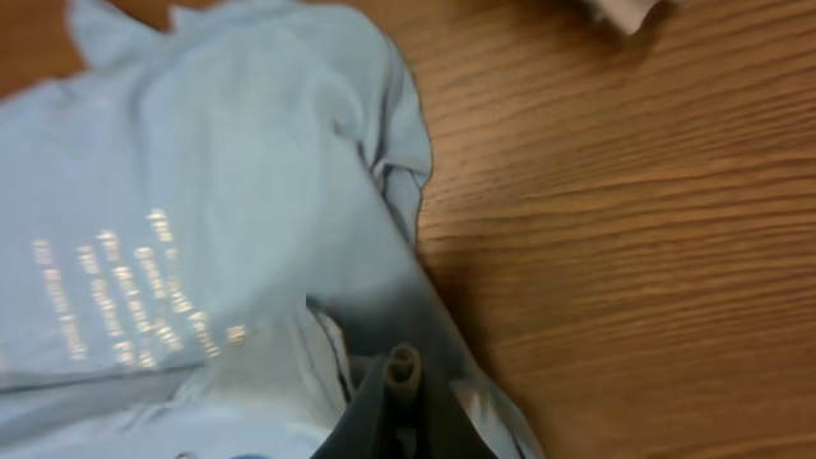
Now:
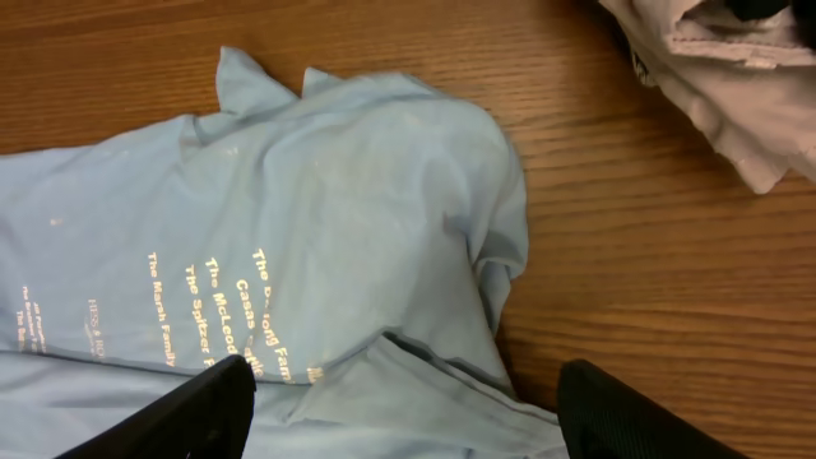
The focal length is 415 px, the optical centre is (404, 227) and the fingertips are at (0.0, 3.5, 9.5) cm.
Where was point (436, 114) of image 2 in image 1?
[307, 21]
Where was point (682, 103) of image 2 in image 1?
out of view
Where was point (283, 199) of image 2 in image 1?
[169, 146]
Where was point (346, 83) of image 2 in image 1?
[207, 13]
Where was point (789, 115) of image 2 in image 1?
out of view
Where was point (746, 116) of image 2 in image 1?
out of view
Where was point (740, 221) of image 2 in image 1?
[629, 85]
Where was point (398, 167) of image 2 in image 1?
[279, 85]
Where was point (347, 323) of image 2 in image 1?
[259, 267]
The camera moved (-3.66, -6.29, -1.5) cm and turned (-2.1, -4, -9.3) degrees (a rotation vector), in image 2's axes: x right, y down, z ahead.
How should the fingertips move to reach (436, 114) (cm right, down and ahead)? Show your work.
In image 1: (307, 21)
Lens distortion: small
Corrected for the turn = (307, 21) rotated by (2.1, 4, 9.3) degrees = (371, -7)
Disparity in y = -7 − 114 = -121 px
Pixels from centre = -7 − 227 = -234 px
Depth = (focal length × move down − pixels from centre × move ahead) ÷ disparity = (415 × (-6.29) − (-234) × (-1.5)) ÷ (-121) = (-2610.35 − 351) ÷ (-121) = -2961.35 ÷ (-121) = 24.5 cm
Right of the camera = (x − centre x) × depth ÷ focal length = (436 − 404) × 24.5 ÷ 415 = 1.9 cm
Down from the camera = (y − centre y) × depth ÷ focal length = (114 − 227) × 24.5 ÷ 415 = -6.7 cm
Offset = (right, down, depth) − fingertips = (1.9, -6.7, 24.5) − (0.0, 3.5, 9.5) = (1.9, -10.2, 15.0) cm
Between the fingers? no
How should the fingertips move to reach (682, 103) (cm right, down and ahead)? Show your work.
In image 1: out of view, so can't triangulate
Depth ≈ 18.7 cm
Right of the camera ≈ 12.7 cm
Down from the camera ≈ -5.7 cm
Offset = (right, down, depth) − fingertips = (12.7, -5.7, 18.7) − (0.0, 3.5, 9.5) = (12.7, -9.2, 9.2) cm
Between the fingers? no
